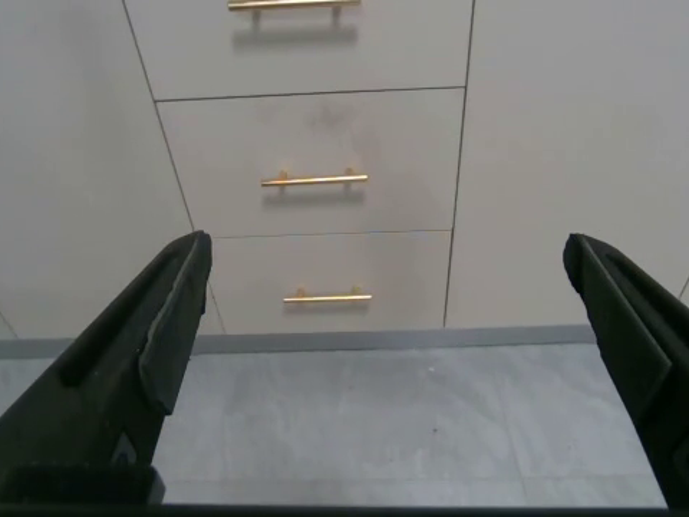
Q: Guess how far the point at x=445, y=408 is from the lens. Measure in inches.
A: 32.8 inches.
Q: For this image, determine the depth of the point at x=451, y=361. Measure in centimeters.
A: 89.7 centimeters.
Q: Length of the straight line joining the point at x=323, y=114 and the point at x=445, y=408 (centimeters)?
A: Around 54.8 centimeters.
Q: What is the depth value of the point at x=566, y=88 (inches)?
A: 23.2 inches or so.
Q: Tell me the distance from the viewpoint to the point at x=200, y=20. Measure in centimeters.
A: 55.0 centimeters, roughly.
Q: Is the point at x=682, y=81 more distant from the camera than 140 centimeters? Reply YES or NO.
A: NO.
